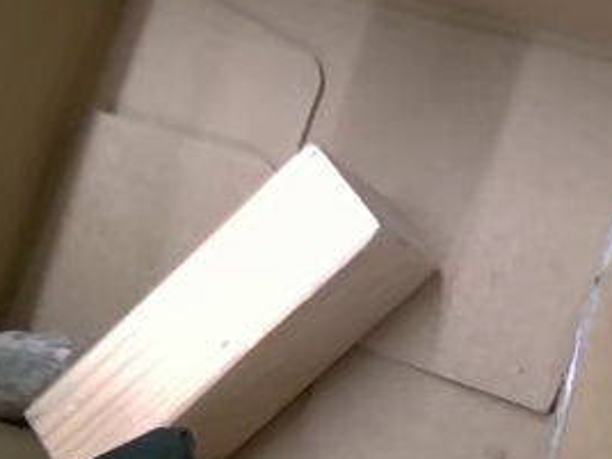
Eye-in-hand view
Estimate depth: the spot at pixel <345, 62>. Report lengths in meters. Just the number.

0.334

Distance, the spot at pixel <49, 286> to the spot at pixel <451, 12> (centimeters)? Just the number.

18.3

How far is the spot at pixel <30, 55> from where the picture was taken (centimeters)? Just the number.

34.2

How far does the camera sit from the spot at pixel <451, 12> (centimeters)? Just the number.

32.3

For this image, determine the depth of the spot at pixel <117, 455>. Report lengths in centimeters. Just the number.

9.8

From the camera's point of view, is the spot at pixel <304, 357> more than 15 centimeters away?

Yes

